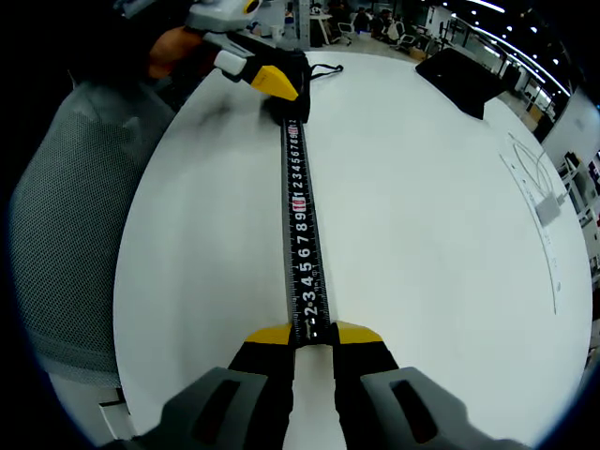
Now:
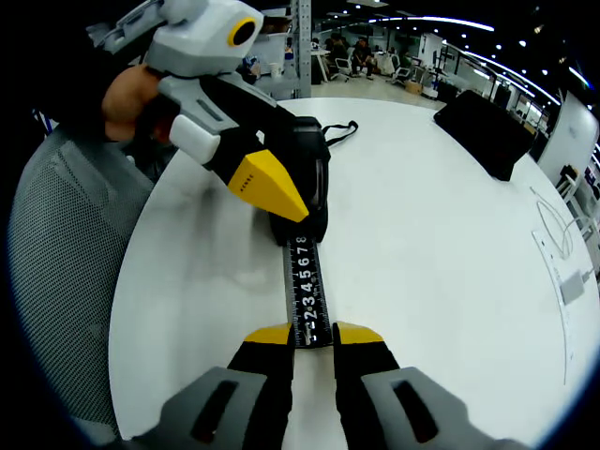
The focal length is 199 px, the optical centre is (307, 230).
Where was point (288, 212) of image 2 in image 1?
[284, 91]
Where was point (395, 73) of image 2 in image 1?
[399, 39]
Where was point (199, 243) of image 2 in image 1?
[220, 132]
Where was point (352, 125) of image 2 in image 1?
[338, 67]
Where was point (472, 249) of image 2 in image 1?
[430, 142]
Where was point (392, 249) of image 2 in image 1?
[359, 129]
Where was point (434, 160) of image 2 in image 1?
[406, 92]
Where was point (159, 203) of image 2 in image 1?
[184, 120]
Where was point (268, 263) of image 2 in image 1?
[270, 134]
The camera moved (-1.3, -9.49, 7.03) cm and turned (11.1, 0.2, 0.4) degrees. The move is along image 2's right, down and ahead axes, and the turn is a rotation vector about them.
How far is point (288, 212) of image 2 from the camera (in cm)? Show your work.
Same point in image 1: (284, 91)
Lens distortion: too large to triangulate
Depth by eye ≈ 11.9 cm
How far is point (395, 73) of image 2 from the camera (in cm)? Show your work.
Same point in image 1: (399, 39)
Lens distortion: too large to triangulate
Depth by eye ≈ 330.4 cm
